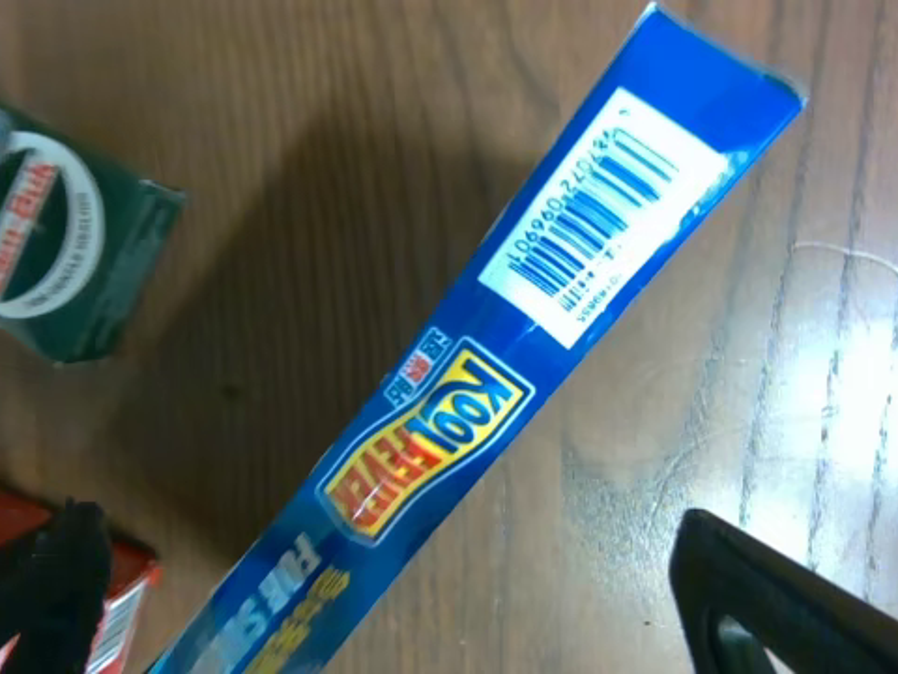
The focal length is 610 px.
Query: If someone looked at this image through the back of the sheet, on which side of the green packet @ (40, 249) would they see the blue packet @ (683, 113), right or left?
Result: left
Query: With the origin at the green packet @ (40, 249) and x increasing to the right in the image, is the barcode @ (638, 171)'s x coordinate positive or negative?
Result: positive
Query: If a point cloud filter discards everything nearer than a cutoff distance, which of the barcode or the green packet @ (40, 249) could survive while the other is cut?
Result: the green packet
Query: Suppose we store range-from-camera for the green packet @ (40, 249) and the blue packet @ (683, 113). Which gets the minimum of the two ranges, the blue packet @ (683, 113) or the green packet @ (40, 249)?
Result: the blue packet
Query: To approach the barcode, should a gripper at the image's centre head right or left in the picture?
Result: right
